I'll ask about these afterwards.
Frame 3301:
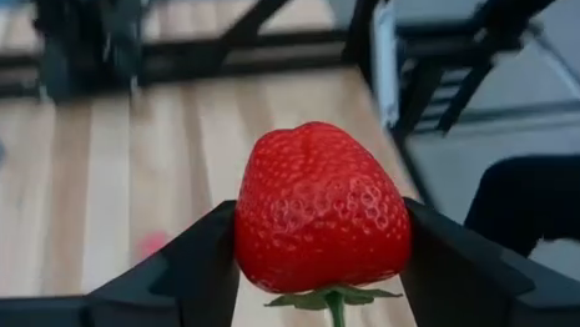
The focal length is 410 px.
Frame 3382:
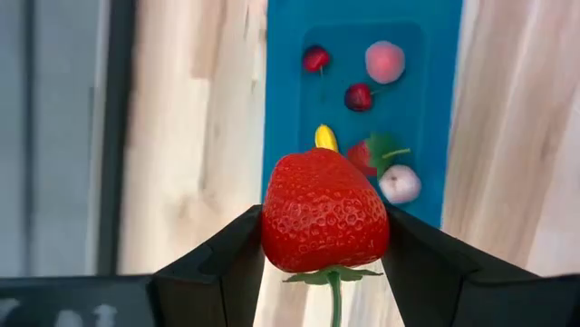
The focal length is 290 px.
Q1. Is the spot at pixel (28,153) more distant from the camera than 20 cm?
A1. Yes.

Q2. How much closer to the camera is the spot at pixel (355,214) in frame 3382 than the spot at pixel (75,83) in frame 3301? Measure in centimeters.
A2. 40.6 cm.

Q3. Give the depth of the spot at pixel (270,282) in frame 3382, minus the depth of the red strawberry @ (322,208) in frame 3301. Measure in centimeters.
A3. 21.6 cm.

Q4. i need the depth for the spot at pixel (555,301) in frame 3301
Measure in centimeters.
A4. 5.7 cm.

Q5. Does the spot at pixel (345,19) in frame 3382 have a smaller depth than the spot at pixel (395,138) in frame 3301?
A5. Yes.

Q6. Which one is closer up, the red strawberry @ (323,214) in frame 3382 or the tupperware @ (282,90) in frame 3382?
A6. The red strawberry.

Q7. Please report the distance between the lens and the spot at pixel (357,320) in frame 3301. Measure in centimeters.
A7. 38.9 cm.

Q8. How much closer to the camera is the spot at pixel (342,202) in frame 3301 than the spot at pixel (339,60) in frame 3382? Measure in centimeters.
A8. 17.3 cm.

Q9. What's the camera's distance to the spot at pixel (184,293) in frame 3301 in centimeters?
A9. 6.1 cm.

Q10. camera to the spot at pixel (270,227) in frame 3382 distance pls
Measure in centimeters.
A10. 8.9 cm.

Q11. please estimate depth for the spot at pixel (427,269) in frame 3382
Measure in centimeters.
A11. 7.0 cm.

